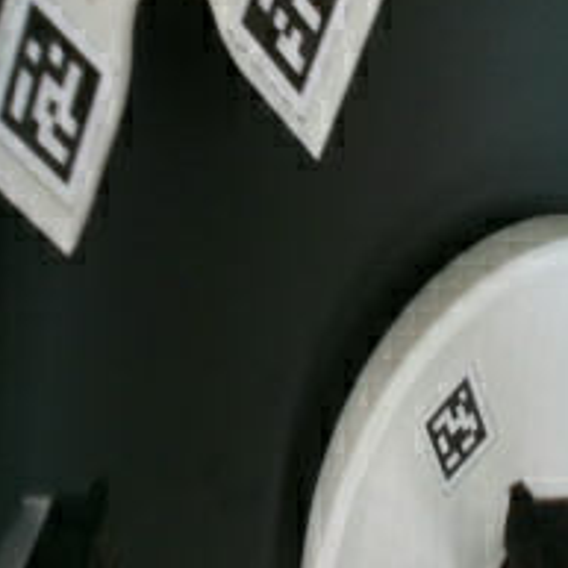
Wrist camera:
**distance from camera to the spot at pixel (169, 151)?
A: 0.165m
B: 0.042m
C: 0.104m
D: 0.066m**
A: 0.165m

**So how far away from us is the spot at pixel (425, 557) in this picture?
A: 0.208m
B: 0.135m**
A: 0.208m

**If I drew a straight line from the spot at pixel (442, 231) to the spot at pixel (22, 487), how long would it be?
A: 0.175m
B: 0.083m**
A: 0.175m

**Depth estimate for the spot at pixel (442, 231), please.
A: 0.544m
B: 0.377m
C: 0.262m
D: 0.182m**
D: 0.182m

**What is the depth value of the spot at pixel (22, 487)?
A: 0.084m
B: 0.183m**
B: 0.183m

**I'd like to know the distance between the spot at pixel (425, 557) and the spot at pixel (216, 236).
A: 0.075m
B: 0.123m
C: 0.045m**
B: 0.123m

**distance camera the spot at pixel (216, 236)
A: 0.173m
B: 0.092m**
A: 0.173m

